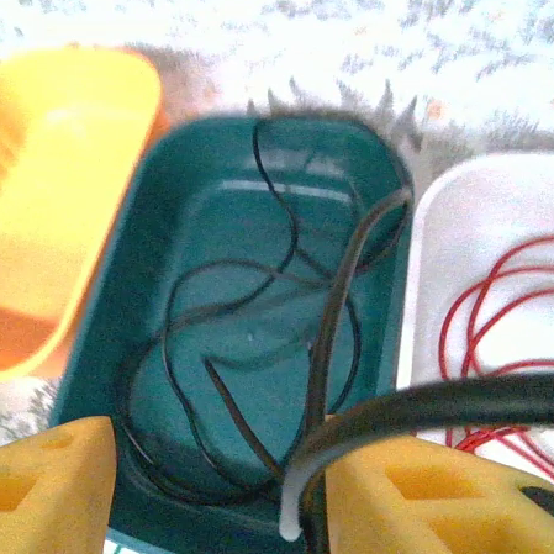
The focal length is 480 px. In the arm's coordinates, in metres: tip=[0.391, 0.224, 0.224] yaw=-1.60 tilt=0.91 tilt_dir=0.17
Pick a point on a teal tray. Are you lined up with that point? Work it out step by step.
Teal tray: at (180, 215)
Going straight down, the gripper lands at: (300, 469)
Error right in the picture ≈ -0.067 m
Error up in the picture ≈ 0.169 m
Picture right, in the arm's axes = (cos(yaw), sin(yaw)) = (cos(-1.60), sin(-1.60)) = (-0.029, -1.000)
Picture up, in the arm's axes = (-sin(yaw), cos(yaw)) = (1.000, -0.029)
Move = error right × picture right + error up × picture up = -0.067 × (-0.029, -1.000) + 0.169 × (1.000, -0.029) = (0.171, 0.062) m
Goal = tip + move = (0.391, 0.224) + (0.171, 0.062) = (0.562, 0.286) m
Distance to move = √(0.171² + 0.062²) = 0.182 m
Lined up (within 0.02 m)? 0.182 ≥ 0.02, so no
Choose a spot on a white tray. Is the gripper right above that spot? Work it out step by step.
White tray: at (452, 227)
Going straight down, the gripper lands at: (300, 469)
Error right in the picture ≈ 0.106 m
Error up in the picture ≈ 0.132 m
Picture right, in the arm's axes = (cos(yaw), sin(yaw)) = (cos(-1.60), sin(-1.60)) = (-0.029, -1.000)
Picture up, in the arm's axes = (-sin(yaw), cos(yaw)) = (1.000, -0.029)
Move = error right × picture right + error up × picture up = 0.106 × (-0.029, -1.000) + 0.132 × (1.000, -0.029) = (0.129, -0.110) m
Goal = tip + move = (0.391, 0.224) + (0.129, -0.110) = (0.520, 0.114) m
Distance to move = √(0.129² + (-0.110)²) = 0.170 m
Lined up (within 0.02 m)? 0.170 ≥ 0.02, so no
